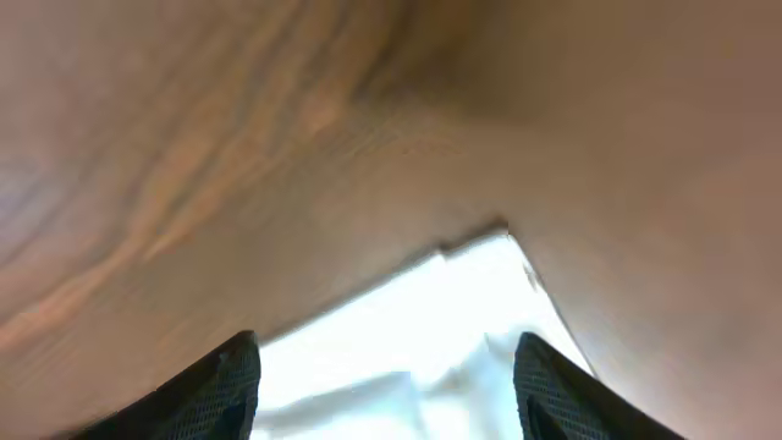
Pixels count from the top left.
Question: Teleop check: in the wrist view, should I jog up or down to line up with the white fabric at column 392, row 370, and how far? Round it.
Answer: Looks like 8 cm down.

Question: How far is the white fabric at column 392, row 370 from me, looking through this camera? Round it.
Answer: Around 20 cm.

